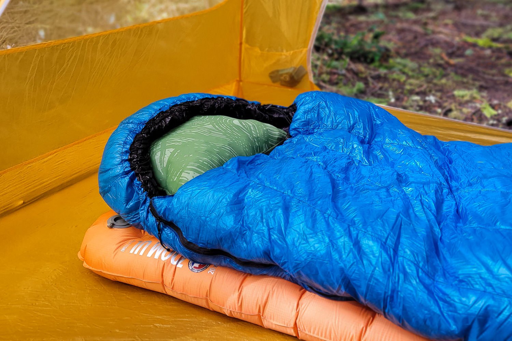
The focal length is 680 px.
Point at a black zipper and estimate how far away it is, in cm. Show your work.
Position in the image: (196, 247)
Edges: (149, 210), (269, 266)
Span in pixels = √((269 - 149)² + (266 - 210)²) = 132 px
True span ≈ 28.5 cm
Distance = focal length × true span / span in pixels = 680 × 28.5 / 132 = 146.8 cm
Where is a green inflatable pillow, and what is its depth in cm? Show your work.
Position in the image: (208, 147)
Edges: (151, 164), (283, 131)
Span in pixels = √((283 - 151)² + (164 - 131)²) = 136 px
True span ≈ 32.3 cm
Distance = focal length × true span / span in pixels = 680 × 32.3 / 136 = 161.5 cm
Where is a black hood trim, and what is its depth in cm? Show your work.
Position in the image: (180, 118)
Edges: (151, 213), (237, 99)
Span in pixels = √((237 - 151)² + (213 - 99)²) = 143 px
True span ≈ 35.7 cm
Distance = focal length × true span / span in pixels = 680 × 35.7 / 143 = 169.8 cm
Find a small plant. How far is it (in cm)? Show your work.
Position in the image: (354, 46)
Edges: (315, 43), (389, 50)
Span in pixels = √((389 - 315)² + (50 - 43)²) = 74 px
True span ≈ 38.8 cm
Distance = focal length × true span / span in pixels = 680 × 38.8 / 74 = 356.5 cm
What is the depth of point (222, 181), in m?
1.462
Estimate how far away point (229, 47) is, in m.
2.380
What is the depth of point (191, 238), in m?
1.455
